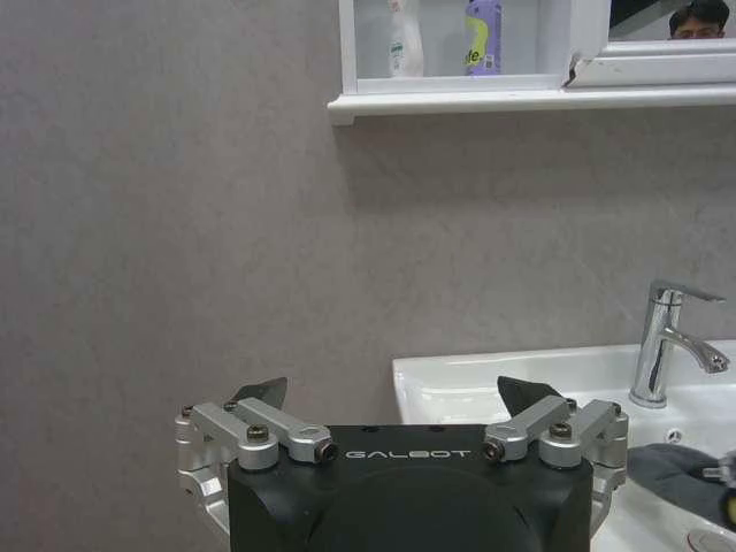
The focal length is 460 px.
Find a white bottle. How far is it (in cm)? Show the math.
Pixel: (405, 54)
Endpoints: (391, 38), (419, 38)
Apparent span = 419 - 391 = 28 px
Real span ≈ 3.6 cm
Distance from the camera = focal length * real span / apparent span = 460 * 3.6 / 28 = 59.1 cm
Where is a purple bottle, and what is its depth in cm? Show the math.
Pixel: (484, 51)
Endpoints: (469, 37), (500, 37)
Apparent span = 500 - 469 = 31 px
Real span ≈ 3.9 cm
Distance from the camera = focal length * real span / apparent span = 460 * 3.9 / 31 = 57.9 cm
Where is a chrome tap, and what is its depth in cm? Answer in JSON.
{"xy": [662, 334], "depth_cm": 64.9}
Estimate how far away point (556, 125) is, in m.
0.67
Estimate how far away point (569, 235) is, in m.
0.70
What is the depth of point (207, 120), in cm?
64.1
